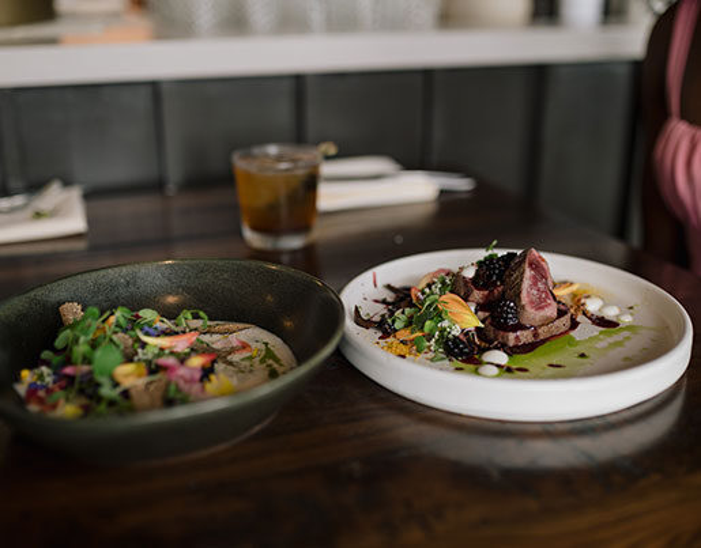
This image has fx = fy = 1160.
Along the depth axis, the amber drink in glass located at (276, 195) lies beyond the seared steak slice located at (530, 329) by twenty-three centimetres.
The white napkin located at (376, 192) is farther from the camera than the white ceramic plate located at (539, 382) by forty-seven centimetres.
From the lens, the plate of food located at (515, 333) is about eighty-three centimetres away.
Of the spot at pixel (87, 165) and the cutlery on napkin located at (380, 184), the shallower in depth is the cutlery on napkin located at (380, 184).
